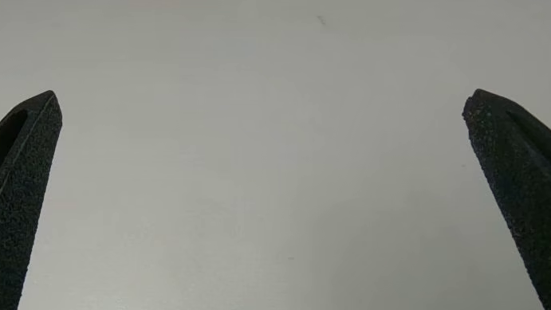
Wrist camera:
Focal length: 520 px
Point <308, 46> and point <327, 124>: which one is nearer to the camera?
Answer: point <327, 124>
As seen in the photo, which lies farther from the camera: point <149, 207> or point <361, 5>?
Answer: point <361, 5>
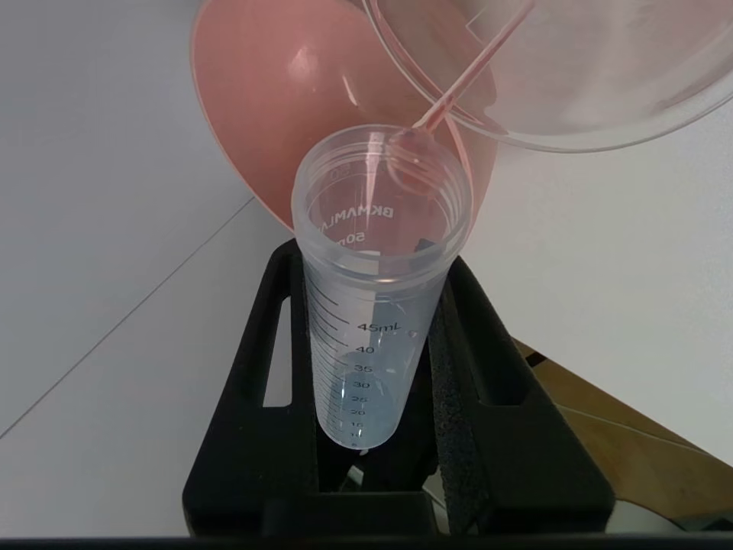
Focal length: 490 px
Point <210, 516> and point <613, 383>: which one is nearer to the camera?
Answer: point <210, 516>
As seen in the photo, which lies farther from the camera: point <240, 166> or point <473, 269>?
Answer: point <473, 269>
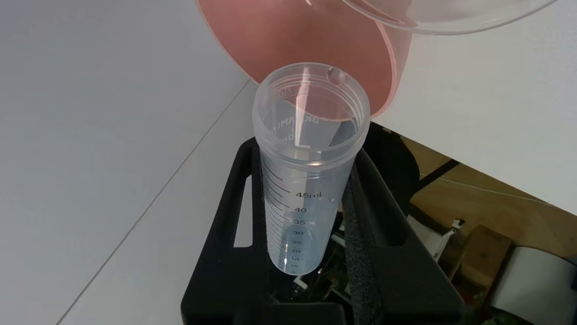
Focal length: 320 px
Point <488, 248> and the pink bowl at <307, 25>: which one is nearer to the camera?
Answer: pink bowl at <307, 25>
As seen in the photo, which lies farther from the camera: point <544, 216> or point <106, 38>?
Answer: point <544, 216>
